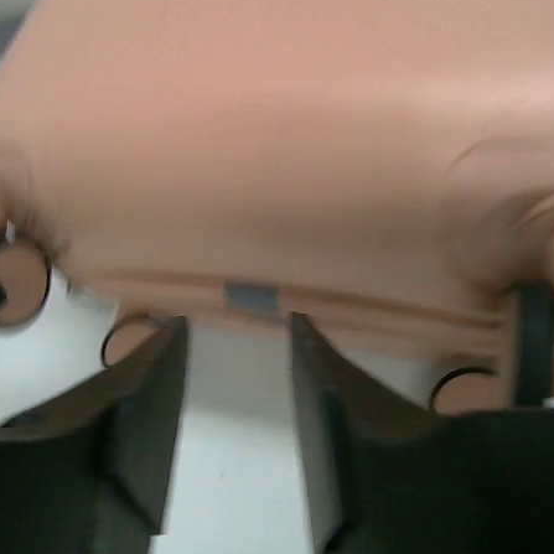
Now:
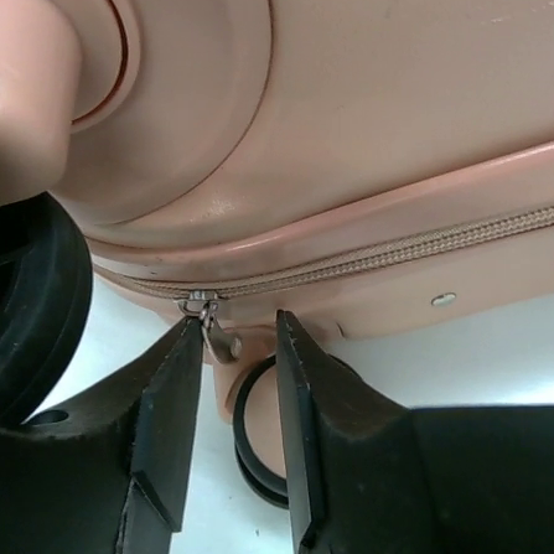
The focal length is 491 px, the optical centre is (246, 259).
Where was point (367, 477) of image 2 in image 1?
on the gripper
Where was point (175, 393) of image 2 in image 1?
on the gripper
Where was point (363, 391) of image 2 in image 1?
on the gripper
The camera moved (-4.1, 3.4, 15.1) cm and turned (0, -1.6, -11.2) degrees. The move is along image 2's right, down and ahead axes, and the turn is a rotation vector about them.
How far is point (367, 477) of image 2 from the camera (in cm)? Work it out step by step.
In image 1: it moves with the camera, so can't triangulate
Depth by eye ~ 4.4 cm
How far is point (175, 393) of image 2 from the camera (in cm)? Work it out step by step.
In image 1: it moves with the camera, so can't triangulate
Depth by eye ~ 10.0 cm
